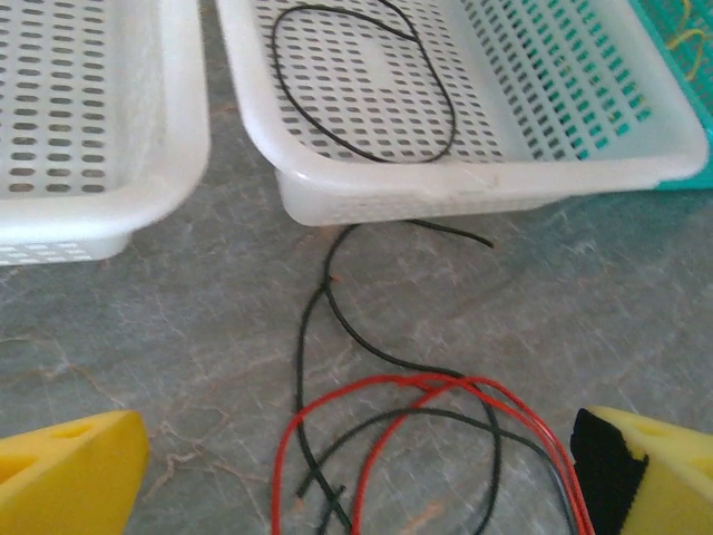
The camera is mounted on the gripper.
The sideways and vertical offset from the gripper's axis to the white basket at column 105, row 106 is 146 mm to the left and 47 mm up.
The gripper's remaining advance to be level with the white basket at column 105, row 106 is 196 mm.
